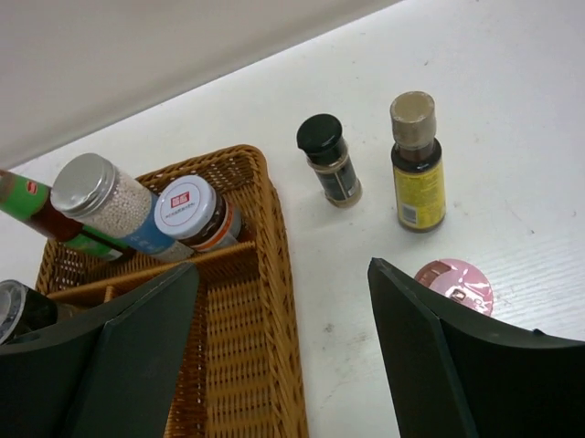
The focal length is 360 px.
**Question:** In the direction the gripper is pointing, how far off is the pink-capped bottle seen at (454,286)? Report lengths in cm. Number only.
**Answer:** 2.7

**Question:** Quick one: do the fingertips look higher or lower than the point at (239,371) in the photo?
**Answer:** higher

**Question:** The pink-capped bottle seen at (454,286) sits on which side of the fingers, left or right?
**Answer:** right

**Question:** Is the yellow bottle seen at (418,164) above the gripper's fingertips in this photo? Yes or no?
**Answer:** yes

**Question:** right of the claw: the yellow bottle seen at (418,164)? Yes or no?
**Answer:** yes

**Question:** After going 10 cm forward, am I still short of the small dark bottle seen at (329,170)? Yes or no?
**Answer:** yes

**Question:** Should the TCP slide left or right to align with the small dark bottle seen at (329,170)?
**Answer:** right

